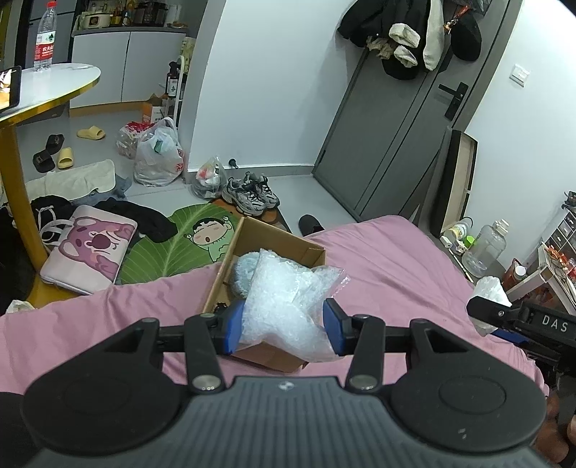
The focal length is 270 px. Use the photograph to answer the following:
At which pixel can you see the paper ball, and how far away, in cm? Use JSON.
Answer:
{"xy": [488, 288], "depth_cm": 17.5}

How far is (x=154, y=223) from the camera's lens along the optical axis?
1034 mm

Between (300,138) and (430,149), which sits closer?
(430,149)

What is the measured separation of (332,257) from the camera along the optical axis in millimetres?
573

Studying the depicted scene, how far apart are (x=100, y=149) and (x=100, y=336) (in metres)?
1.528

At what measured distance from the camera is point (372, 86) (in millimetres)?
1316

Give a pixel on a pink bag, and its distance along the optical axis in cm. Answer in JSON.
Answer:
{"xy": [90, 245], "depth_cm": 76.1}

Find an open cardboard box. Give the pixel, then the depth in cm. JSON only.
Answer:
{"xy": [313, 252], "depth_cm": 45.8}

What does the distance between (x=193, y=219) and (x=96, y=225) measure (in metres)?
0.452

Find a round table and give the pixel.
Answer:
[50, 86]

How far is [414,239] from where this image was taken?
2.410 ft

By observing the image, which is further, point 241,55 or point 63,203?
point 241,55

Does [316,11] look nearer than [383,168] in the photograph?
Yes

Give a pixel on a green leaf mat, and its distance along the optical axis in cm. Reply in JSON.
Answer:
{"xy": [173, 248], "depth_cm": 101.2}

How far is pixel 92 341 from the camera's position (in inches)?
11.20

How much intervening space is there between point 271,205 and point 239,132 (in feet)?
1.410

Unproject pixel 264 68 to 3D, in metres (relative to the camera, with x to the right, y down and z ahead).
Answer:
(-0.102, -0.826, 1.107)

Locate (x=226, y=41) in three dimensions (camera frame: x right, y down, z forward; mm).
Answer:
(-255, -859, 907)

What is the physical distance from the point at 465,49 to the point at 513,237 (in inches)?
35.18

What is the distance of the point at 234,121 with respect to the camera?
4.115 ft

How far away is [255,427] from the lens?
0.045 meters

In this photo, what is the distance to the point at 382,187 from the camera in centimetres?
143.6
